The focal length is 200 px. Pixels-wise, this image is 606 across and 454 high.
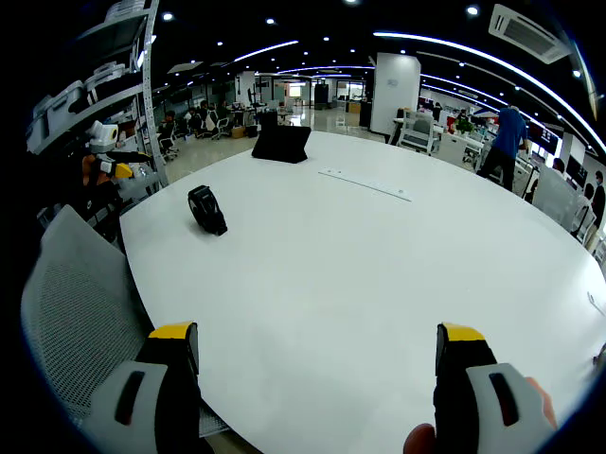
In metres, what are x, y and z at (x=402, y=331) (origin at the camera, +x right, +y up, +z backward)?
(0.123, -0.132, -0.225)

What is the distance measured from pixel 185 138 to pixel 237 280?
597.1cm

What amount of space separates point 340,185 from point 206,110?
212.85 inches

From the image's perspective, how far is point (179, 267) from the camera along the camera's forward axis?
0.310 meters

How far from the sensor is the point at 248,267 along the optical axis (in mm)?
316

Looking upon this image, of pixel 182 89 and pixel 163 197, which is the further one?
pixel 182 89

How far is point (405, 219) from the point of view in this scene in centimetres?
41.9

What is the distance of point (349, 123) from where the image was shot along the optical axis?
5158mm

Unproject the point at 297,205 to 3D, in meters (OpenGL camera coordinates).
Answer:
(-0.030, 0.062, -0.459)

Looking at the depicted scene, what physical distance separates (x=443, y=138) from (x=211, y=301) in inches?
127.87

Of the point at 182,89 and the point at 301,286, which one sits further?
the point at 182,89

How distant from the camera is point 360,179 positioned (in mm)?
579

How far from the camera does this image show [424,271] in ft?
0.991

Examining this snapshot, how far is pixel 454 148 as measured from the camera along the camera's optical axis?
2.212 meters

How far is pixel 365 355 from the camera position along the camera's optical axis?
205mm

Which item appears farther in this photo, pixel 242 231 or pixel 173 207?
pixel 173 207

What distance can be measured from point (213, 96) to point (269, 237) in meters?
6.733
